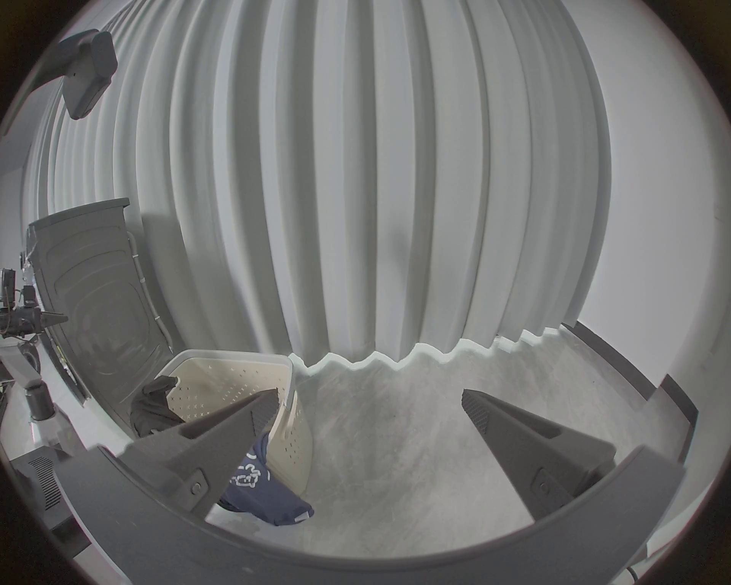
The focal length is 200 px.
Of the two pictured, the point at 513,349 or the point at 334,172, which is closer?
the point at 334,172

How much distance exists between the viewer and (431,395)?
70.7 centimetres

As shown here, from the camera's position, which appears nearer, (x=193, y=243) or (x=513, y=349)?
(x=193, y=243)

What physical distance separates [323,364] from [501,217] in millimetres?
995

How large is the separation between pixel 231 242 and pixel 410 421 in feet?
3.004

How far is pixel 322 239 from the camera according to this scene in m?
0.694

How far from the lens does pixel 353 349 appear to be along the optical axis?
84.4 cm

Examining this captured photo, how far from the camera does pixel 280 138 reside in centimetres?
48.3

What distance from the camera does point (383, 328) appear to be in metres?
0.843

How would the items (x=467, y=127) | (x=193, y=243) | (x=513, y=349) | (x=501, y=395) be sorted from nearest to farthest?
1. (x=467, y=127)
2. (x=193, y=243)
3. (x=501, y=395)
4. (x=513, y=349)

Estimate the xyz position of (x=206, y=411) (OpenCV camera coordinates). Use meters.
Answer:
(-0.505, 0.379, 0.466)

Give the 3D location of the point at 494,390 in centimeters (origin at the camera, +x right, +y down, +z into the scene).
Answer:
(53.7, 41.0, 68.7)

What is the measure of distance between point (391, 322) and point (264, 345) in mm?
561

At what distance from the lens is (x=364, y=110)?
0.496 m

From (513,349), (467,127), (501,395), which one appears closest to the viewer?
(467,127)

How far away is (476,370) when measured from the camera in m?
0.802

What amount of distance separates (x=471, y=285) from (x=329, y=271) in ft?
1.907

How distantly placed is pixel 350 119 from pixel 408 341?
86.5 centimetres

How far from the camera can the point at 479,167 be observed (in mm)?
548

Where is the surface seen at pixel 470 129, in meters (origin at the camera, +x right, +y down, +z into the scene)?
(0.355, -0.550, 0.502)

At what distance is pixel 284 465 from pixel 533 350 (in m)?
1.212

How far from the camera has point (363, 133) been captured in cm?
52.6

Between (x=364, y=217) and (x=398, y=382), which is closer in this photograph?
(x=364, y=217)
